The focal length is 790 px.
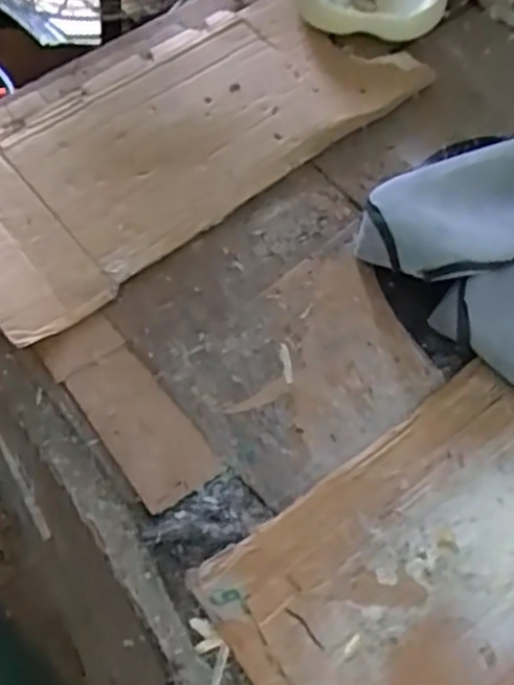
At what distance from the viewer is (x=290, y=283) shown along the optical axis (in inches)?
32.24

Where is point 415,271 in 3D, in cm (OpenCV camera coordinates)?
(15.6, -7.1, 78.3)

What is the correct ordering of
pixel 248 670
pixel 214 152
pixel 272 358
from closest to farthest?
pixel 248 670 < pixel 272 358 < pixel 214 152

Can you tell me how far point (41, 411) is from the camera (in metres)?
0.753

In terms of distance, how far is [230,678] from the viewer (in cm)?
66.1

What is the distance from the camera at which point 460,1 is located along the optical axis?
1.074 metres

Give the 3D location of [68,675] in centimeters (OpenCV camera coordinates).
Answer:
(-31.2, 54.7, 130.8)

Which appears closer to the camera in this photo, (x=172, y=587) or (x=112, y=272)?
(x=172, y=587)

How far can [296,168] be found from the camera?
894 mm

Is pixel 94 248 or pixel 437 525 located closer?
pixel 437 525

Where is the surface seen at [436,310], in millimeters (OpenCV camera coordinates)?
(181, -34, 807)

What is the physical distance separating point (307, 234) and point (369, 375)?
171 millimetres

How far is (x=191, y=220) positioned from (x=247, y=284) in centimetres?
9.8

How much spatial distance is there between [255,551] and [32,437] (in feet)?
0.808

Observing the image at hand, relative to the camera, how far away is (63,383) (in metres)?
0.746

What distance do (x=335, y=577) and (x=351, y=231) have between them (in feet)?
1.211

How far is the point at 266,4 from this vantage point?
1027 mm

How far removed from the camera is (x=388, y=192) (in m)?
0.807

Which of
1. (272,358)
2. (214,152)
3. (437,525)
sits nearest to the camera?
(437,525)

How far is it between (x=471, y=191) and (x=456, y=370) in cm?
19.3

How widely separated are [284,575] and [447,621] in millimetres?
139

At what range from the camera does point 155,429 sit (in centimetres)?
73.8
